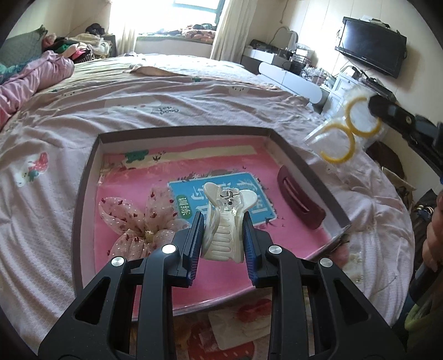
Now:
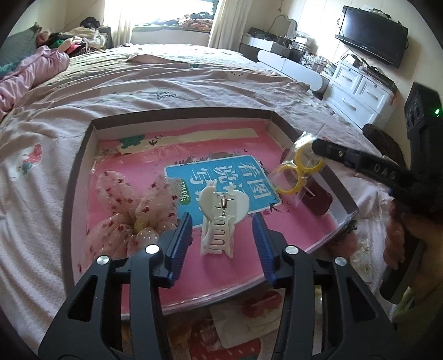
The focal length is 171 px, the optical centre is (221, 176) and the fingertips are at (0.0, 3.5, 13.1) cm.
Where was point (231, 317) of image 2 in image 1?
[228, 321]
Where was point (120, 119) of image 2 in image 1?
[126, 135]
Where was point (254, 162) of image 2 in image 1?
[251, 179]
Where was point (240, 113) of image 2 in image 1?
[240, 130]
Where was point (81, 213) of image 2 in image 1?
[89, 223]
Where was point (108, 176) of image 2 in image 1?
[114, 189]
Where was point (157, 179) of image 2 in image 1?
[161, 194]
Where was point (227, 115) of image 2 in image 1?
[227, 133]
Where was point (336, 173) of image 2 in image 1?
[330, 188]
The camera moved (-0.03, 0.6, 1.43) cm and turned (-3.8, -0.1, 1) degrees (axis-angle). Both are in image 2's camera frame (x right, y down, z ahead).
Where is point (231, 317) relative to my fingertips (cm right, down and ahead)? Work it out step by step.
In image 1: (228, 321)
Lens distortion: too large to triangulate
Depth by eye ≈ 9.8 cm
Right of the camera ≈ 0.8 cm
Down from the camera ≈ 10.8 cm
From the fingertips = (right, down, depth) - fingertips = (0.8, 10.8, 9.8) - (0.0, 3.5, 13.1) = (0.8, 7.3, -3.3) cm
Is that point where the fingertips would close? no
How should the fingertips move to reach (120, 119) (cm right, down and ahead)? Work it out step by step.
In image 1: (126, 135)
Lens distortion: too large to triangulate
Depth by eye ≈ 19.3 cm
Right of the camera ≈ -13.5 cm
Down from the camera ≈ -7.7 cm
From the fingertips = (right, down, depth) - fingertips = (-13.5, -7.7, 19.3) - (0.0, 3.5, 13.1) = (-13.5, -11.2, 6.2) cm
Is that point where the fingertips would close? no
